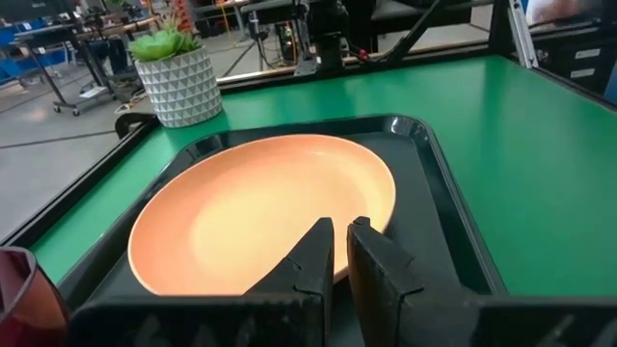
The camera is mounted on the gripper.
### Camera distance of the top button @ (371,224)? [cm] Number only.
not in view

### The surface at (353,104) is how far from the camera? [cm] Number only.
64.2

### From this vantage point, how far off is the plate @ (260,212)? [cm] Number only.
36.6

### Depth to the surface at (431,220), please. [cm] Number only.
31.9

